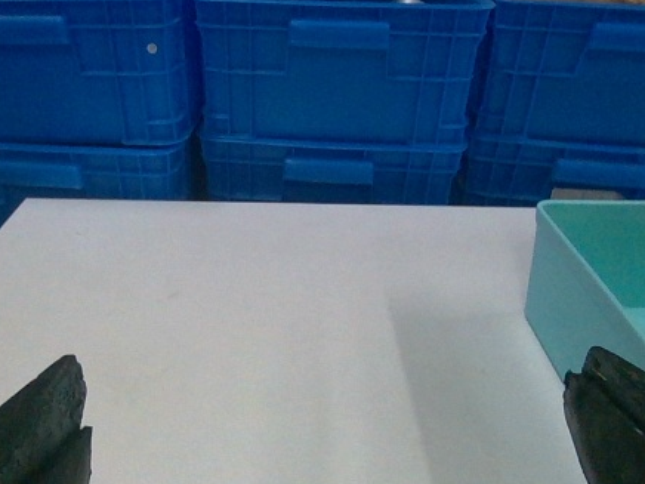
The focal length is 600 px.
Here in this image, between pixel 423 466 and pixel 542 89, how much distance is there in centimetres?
47.4

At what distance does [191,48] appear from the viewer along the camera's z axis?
2.094 ft

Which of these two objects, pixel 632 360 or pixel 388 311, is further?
pixel 388 311

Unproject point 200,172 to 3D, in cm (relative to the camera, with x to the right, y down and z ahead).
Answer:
(-15.0, -8.5, 72.0)

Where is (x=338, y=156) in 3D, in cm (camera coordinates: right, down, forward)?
(1.6, -9.9, 68.8)

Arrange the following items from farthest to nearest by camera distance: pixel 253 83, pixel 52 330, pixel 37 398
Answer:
pixel 253 83 > pixel 52 330 > pixel 37 398

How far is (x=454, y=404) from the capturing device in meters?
0.423

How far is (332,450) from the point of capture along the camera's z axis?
38.4 cm

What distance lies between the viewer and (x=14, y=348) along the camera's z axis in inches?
17.65

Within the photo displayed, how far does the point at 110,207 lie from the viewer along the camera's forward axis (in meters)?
0.634

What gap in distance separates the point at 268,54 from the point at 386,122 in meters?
0.151

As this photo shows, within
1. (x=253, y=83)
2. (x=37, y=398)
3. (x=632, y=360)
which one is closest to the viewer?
(x=37, y=398)

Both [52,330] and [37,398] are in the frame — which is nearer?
[37,398]

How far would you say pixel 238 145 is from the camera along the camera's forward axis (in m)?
0.683

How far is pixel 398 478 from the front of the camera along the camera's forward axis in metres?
0.368

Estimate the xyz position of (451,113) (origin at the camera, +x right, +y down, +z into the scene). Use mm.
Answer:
(142, -144, 674)

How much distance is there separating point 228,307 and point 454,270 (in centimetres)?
21.3

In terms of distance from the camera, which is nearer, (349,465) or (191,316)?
(349,465)

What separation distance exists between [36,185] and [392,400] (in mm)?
461

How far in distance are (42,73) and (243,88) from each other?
0.686 ft

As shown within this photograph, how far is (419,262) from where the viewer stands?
0.575 meters

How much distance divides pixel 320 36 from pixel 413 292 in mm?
276

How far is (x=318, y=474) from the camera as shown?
0.368 metres
